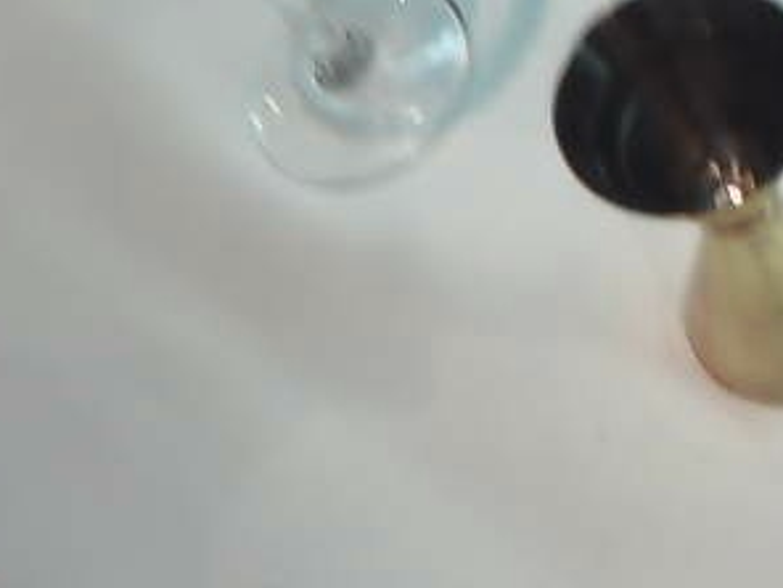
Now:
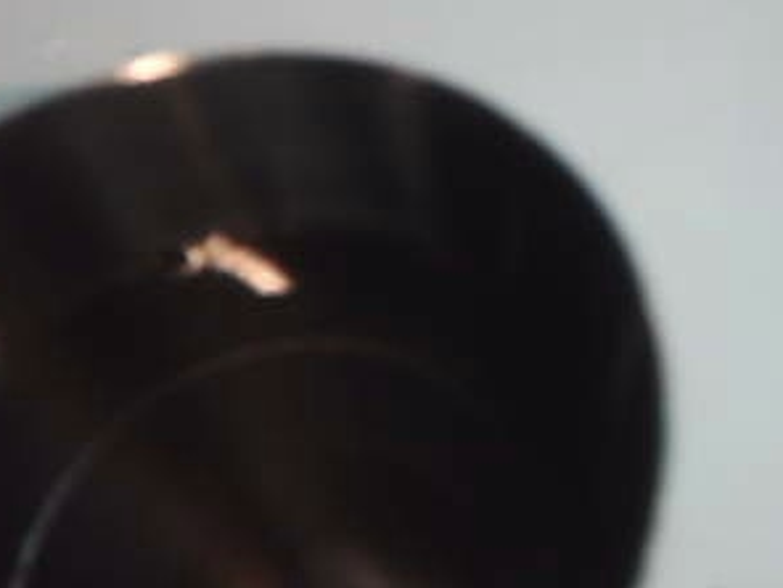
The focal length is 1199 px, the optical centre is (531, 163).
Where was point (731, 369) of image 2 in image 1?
out of view
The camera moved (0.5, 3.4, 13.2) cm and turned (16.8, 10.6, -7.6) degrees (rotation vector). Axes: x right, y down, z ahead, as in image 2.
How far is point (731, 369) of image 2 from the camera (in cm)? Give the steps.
Match in image 1: out of view, so can't triangulate
Depth by eye ~ 19.1 cm
